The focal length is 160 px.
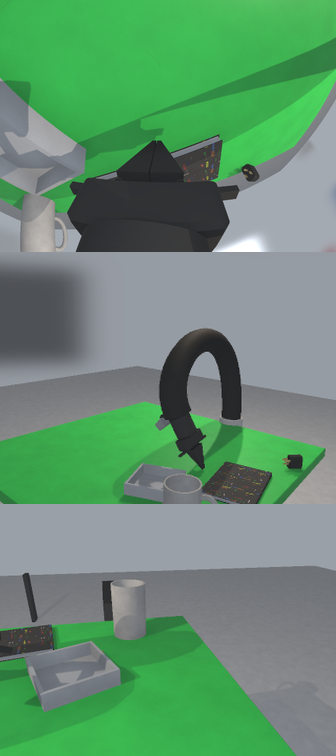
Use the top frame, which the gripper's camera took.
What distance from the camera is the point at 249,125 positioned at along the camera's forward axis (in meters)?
0.19

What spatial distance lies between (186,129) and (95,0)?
13.9 cm

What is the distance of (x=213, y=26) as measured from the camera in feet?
0.30

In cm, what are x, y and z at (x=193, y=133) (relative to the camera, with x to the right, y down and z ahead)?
(2.9, 0.8, 17.0)

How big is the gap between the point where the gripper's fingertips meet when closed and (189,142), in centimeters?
4.6

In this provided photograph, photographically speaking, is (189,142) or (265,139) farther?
(265,139)

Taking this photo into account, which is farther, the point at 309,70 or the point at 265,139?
the point at 265,139

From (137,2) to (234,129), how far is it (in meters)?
0.17

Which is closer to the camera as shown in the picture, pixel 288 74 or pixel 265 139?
pixel 288 74

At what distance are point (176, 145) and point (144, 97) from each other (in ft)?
0.25

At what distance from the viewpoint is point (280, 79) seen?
0.14m

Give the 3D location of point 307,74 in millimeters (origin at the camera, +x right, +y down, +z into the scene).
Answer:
(200, -73, 150)

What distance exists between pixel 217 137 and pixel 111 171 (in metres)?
0.14

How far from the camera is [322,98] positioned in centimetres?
21.7

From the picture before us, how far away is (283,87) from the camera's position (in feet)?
0.51

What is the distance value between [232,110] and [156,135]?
86mm

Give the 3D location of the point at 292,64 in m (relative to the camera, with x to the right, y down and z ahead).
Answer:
(0.147, -0.072, 0.131)

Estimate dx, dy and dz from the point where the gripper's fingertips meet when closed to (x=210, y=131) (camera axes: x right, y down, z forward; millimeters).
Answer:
(61, -9, 25)

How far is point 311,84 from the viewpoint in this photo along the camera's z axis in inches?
6.63

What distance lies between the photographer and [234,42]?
10.2 cm

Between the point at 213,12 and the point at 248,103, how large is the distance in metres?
0.11

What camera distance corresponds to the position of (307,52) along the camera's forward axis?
121 mm

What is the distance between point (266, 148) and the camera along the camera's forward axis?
276 mm
